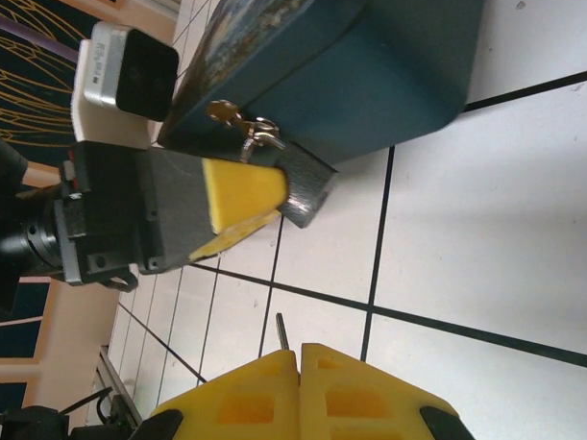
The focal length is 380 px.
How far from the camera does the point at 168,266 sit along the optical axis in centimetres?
18.6

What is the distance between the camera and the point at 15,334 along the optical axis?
0.654 meters

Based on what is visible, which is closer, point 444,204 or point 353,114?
point 353,114

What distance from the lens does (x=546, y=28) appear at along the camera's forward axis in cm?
15.4

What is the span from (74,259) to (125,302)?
0.524 m

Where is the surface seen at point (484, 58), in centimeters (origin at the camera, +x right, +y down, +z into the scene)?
(8.7, -7.4, 17.4)

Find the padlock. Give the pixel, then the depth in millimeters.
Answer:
(251,133), 175 millimeters

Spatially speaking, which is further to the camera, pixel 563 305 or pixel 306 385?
pixel 563 305

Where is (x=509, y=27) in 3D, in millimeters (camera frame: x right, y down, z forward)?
(94, -84, 167)

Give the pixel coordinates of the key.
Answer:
(281, 330)

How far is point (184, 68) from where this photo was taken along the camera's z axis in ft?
2.054

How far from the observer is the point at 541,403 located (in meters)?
0.128

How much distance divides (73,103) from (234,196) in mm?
101

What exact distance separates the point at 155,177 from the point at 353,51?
11.0 centimetres

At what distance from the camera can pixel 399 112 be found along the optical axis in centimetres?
14.9

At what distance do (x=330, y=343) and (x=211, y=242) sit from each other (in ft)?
0.307

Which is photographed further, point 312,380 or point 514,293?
point 514,293

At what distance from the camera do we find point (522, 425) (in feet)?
0.431

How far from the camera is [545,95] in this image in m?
0.149
